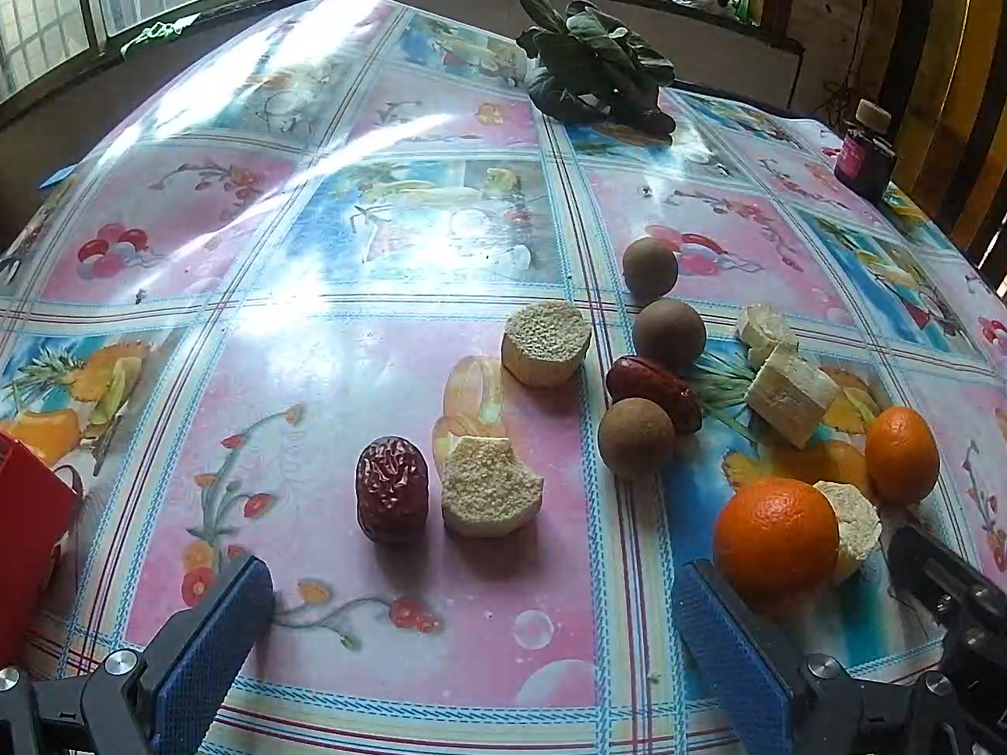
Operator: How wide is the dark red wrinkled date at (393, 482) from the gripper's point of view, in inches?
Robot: 0.7 inches
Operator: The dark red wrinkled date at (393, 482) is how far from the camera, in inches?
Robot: 4.4 inches
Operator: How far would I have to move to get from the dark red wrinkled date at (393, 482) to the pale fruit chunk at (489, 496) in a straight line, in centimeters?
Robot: 2.3 centimeters
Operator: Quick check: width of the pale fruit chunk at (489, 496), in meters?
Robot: 0.024 meters
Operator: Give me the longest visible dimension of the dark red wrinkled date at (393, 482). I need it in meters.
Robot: 0.026 meters
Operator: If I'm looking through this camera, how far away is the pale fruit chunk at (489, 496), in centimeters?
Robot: 11.3 centimeters
